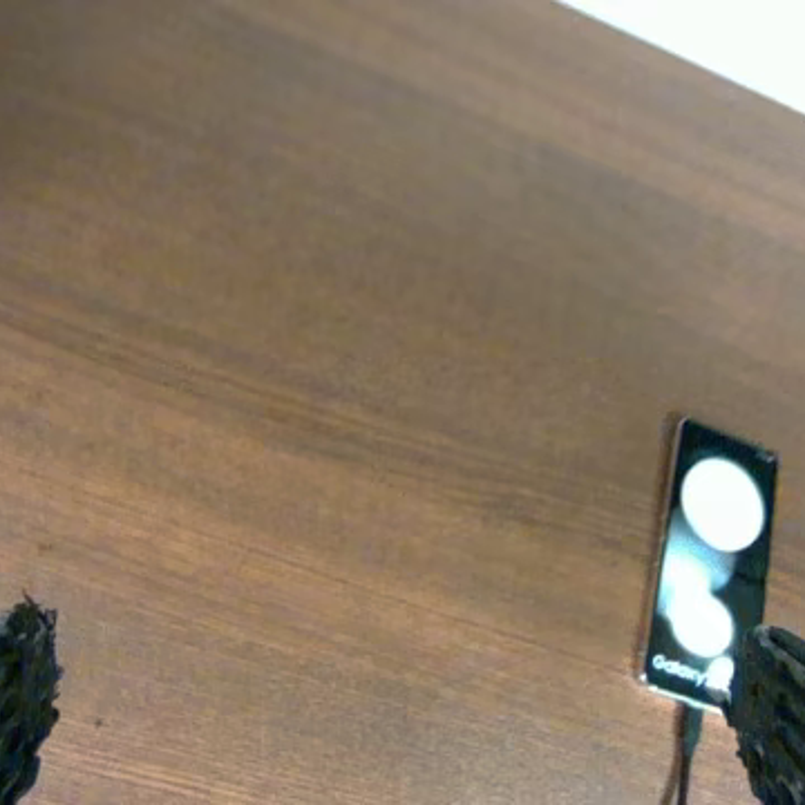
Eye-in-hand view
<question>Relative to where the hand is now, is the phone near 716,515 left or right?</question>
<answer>Right!</answer>
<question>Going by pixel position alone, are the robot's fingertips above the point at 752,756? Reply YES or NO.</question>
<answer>YES</answer>
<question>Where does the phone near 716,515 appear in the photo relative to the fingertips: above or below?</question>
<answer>Above</answer>
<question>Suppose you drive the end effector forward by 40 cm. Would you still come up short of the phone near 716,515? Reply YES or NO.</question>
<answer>NO</answer>
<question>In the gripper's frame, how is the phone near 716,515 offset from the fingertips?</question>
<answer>18.6 cm right, 18.1 cm down, 29.2 cm forward</answer>
